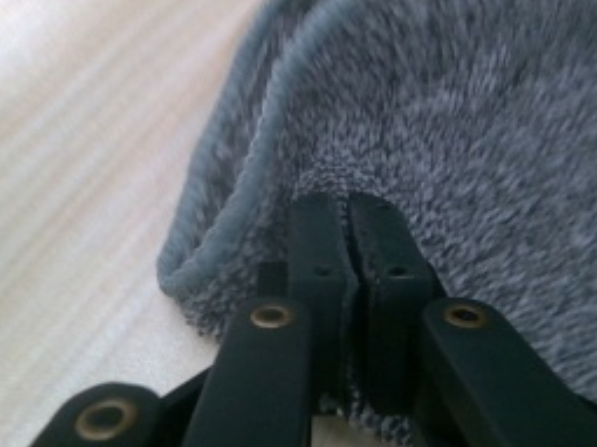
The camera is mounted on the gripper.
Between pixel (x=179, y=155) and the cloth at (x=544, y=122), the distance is 90 millimetres.
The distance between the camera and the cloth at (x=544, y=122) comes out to 123 millimetres.
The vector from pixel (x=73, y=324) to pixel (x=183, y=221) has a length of 34 millimetres.
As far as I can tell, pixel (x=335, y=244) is 84 millimetres from the camera.
